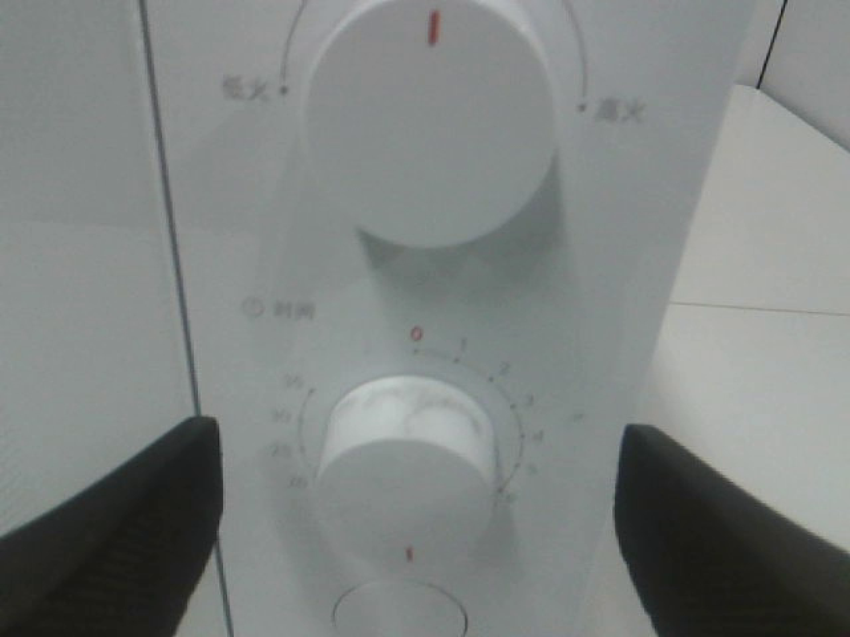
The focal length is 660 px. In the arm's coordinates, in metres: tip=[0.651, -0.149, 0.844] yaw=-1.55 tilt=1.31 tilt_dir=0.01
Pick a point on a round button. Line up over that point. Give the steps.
Round button: pixel (397, 613)
Spot straight below the gripper: (425, 480)
Error right in the picture ≈ -0.002 m
Error up in the picture ≈ 0.013 m (as if seen from straight overhead; perspective puts the point's pixel below the landing spot)
Picture right, in the arm's axes = (cos(yaw), sin(yaw)) = (cos(-1.55), sin(-1.55)) = (0.021, -1.000)
Picture up, in the arm's axes = (-sin(yaw), cos(yaw)) = (1.000, 0.021)
Move = error right * picture right + error up * picture up = -0.002 * (0.021, -1.000) + 0.013 * (1.000, 0.021) = (0.013, 0.002) m
New position = tip + move = (0.651, -0.149) + (0.013, 0.002) = (0.664, -0.147) m
Length of the move = sqrt(0.013^2 + 0.002^2) = 0.013 m
Lined up before moving (within 0.02 m)? 0.013 < 0.02, so yes
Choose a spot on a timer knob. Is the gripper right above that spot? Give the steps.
Timer knob: pixel (405, 459)
Spot straight below the gripper: (425, 480)
Error right in the picture ≈ -0.004 m
Error up in the picture ≈ 0.002 m
Picture right, in the arm's axes = (cos(yaw), sin(yaw)) = (cos(-1.55), sin(-1.55)) = (0.021, -1.000)
Picture up, in the arm's axes = (-sin(yaw), cos(yaw)) = (1.000, 0.021)
Move = error right * picture right + error up * picture up = -0.004 * (0.021, -1.000) + 0.002 * (1.000, 0.021) = (0.002, 0.004) m
New position = tip + move = (0.651, -0.149) + (0.002, 0.004) = (0.653, -0.145) m
Length of the move = sqrt(0.002^2 + 0.004^2) = 0.004 m
Lined up (within 0.02 m)? 0.004 < 0.02, so yes
